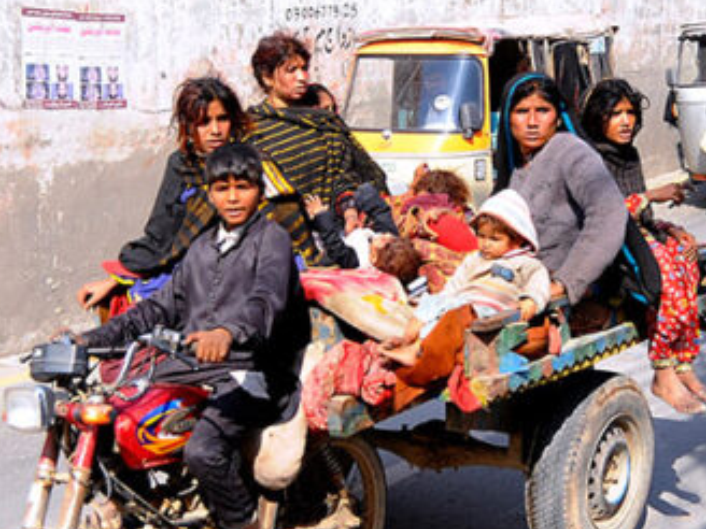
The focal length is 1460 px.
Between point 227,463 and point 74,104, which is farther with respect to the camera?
point 74,104

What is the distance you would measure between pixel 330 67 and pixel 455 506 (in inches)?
341

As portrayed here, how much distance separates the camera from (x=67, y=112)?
11.2 meters

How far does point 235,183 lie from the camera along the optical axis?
4746mm

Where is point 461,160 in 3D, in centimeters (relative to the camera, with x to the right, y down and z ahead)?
(92, -88, 1234)

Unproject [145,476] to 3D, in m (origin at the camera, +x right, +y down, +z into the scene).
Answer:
(-0.64, 0.66, 4.57)

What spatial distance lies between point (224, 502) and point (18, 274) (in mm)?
6586

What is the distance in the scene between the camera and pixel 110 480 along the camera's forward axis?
438 cm

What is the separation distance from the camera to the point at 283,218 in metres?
5.89

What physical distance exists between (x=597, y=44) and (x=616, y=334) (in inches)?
339

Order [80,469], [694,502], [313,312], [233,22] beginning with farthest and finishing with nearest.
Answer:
[233,22]
[694,502]
[313,312]
[80,469]

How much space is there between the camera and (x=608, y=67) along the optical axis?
14.2m

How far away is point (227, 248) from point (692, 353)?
2566mm

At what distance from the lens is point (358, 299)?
4.96m

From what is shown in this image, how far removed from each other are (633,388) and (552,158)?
1001mm

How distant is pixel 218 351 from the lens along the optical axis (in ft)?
13.9

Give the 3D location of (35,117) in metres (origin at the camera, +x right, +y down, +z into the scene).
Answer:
(-2.30, -1.06, 10.92)

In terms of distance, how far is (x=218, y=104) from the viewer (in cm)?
590

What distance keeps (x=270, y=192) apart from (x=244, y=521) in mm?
1766

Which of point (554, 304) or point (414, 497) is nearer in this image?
point (554, 304)

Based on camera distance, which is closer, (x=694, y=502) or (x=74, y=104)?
(x=694, y=502)

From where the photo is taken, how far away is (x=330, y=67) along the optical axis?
1474 cm

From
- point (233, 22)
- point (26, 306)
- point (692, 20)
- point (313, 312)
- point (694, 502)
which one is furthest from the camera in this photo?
point (692, 20)
